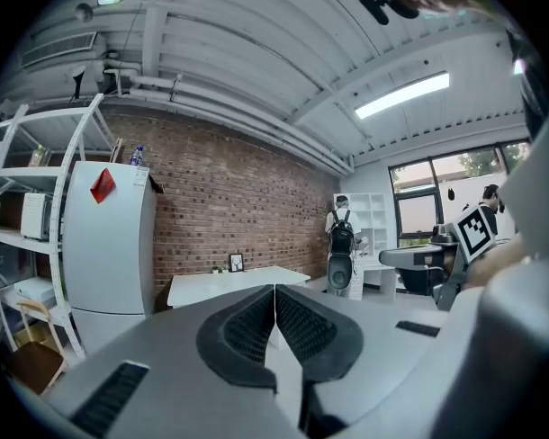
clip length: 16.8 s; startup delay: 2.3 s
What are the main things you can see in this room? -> A fridge, shelves, a white table, a chair, a picture frame, people, a backpack, windows and a gripper.
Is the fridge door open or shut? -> The fridge door is shut.
What's the camera depth reading for point (319, 103) in meters? -> 1.38 meters
From the camera's point of view, which is nearer: the desk at (235, 286) or point (293, 185)? -> the desk at (235, 286)
Depth to point (316, 161), please. Use meters. -> 2.40 meters
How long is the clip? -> 16.8 s
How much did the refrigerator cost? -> I can't tell its price from the photo.
